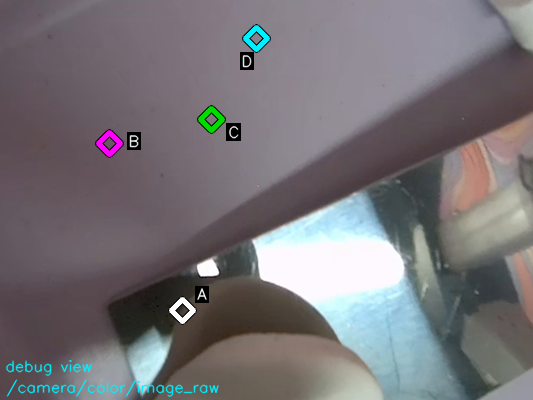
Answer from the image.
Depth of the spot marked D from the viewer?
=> Roughly 105 mm.
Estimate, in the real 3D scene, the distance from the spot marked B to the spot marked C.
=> I'd say 20 mm.
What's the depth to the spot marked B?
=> The spot marked B sits about 98 mm away.
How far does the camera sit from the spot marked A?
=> The spot marked A sits about 115 mm away.
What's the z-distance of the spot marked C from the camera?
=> It's about 106 mm away.
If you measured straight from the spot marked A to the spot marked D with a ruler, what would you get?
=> I'd say 54 mm.
